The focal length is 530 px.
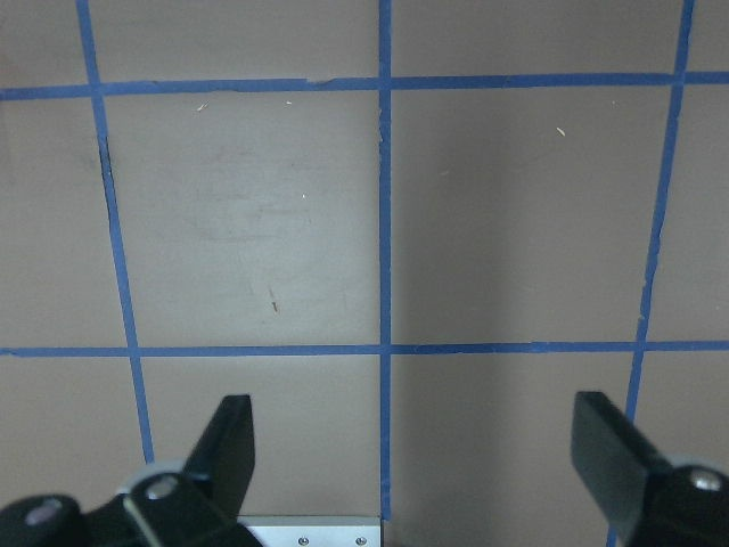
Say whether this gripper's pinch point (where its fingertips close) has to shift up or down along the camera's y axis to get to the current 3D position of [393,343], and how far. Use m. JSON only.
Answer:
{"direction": "down", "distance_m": 0.029}

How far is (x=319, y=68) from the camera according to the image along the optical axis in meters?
0.433

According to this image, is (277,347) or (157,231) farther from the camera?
(277,347)

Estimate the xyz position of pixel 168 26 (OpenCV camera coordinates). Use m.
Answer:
(-0.164, -0.195, 0.424)

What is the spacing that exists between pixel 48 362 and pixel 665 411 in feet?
1.973

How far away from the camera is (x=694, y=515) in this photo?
0.088 meters

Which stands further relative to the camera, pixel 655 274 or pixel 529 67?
pixel 655 274

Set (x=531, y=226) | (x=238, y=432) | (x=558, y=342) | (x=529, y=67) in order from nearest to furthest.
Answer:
(x=238, y=432)
(x=529, y=67)
(x=531, y=226)
(x=558, y=342)

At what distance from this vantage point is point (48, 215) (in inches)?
18.46

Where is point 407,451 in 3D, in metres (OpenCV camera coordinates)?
(0.034, 0.181, 0.535)

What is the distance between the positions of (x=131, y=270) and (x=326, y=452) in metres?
0.257

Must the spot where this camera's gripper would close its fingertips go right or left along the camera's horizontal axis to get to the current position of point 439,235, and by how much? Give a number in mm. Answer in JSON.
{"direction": "right", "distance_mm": 46}

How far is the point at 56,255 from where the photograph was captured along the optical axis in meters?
0.479

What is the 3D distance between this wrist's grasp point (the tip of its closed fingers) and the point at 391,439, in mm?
394

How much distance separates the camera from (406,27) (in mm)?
423

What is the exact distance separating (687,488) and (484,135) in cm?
38.5

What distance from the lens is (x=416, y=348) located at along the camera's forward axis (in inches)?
19.80

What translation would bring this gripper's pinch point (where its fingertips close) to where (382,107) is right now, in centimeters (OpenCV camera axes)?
(-0.4, -17.4, 28.2)

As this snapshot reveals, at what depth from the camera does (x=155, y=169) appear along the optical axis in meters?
0.457

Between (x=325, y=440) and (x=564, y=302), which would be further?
(x=325, y=440)

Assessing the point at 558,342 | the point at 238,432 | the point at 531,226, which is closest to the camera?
the point at 238,432

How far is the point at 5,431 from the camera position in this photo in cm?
53.2

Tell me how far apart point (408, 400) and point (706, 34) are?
40.3 cm

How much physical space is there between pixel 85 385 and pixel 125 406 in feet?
0.139

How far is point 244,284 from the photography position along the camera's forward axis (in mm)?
486

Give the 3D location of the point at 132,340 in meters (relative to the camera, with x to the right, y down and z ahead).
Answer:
(-0.228, 0.065, 0.503)

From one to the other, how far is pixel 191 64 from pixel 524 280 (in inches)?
13.33
